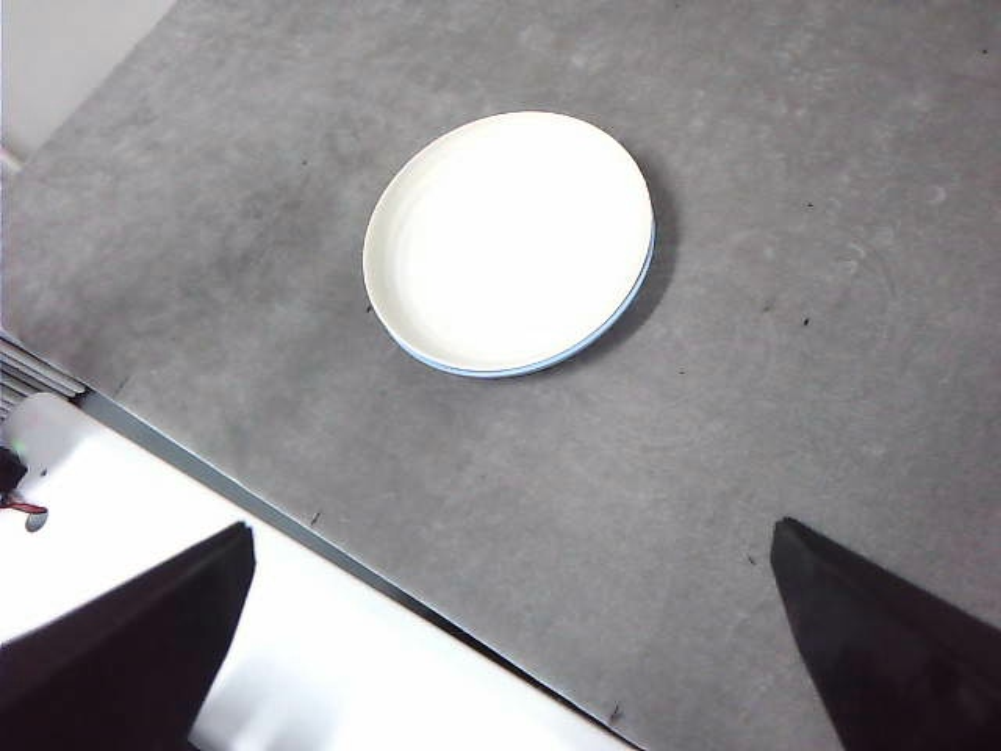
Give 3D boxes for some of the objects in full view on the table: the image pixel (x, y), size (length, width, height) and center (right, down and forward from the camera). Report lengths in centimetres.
- white plate: [509, 244]; [21.1, 19.7, 3.0]; [0.1, -9.5, 49.8] cm

